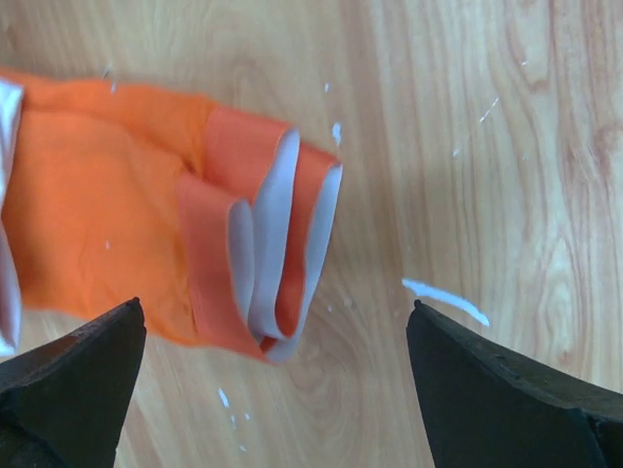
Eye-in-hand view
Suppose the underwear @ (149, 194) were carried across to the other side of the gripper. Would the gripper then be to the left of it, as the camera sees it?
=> yes
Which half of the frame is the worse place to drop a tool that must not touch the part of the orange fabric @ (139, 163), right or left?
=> left
